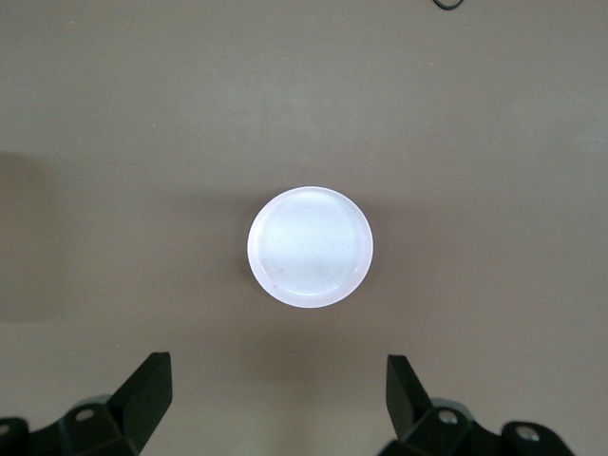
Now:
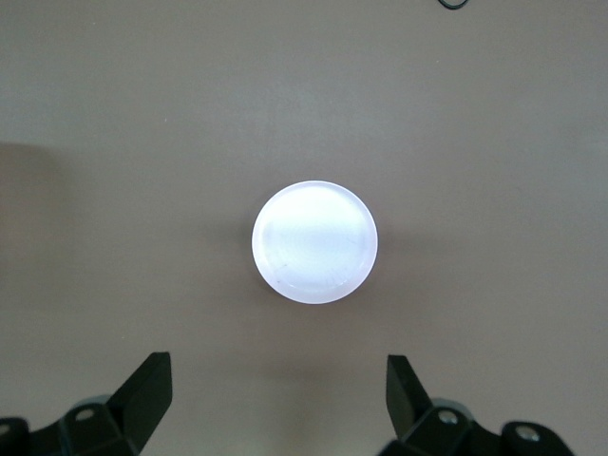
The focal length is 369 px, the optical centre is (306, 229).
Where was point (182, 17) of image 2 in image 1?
[168, 17]
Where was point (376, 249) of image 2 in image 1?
[372, 253]
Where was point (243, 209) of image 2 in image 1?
[237, 215]
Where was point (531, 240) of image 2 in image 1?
[521, 241]
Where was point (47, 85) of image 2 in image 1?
[25, 89]
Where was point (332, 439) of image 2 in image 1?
[330, 434]
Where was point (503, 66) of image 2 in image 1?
[496, 69]
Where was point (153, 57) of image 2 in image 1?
[138, 59]
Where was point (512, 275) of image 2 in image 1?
[502, 274]
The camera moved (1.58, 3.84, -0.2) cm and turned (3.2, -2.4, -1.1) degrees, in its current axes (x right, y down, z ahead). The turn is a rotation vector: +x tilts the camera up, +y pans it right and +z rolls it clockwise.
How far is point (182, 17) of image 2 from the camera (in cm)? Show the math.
Match in image 1: (168, 17)
Lens distortion: small
With the camera's turn undone = (168, 17) rotated by (-3.2, 2.4, 1.1) degrees = (193, 44)
Disparity in y = 44 − 17 = 27 px
Pixels from centre = 44 − 229 = -185 px
Depth = (focal length × move down − pixels from centre × move ahead) ÷ disparity = (369 × 3.84 − (-185) × (-0.2)) ÷ 27 = (1416.96 − 37) ÷ 27 = 1379.96 ÷ 27 = 51.1 cm
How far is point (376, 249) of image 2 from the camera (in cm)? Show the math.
Match in image 1: (372, 253)
Lens distortion: small
With the camera's turn undone = (372, 253) rotated by (-3.2, 2.4, 1.1) degrees = (388, 276)
Disparity in y = 276 − 249 = 27 px
Pixels from centre = 276 − 229 = 47 px
Depth = (focal length × move down − pixels from centre × move ahead) ÷ disparity = (369 × 3.84 − 47 × (-0.2)) ÷ 27 = (1416.96 − (-9.4)) ÷ 27 = 1426.36 ÷ 27 = 52.8 cm
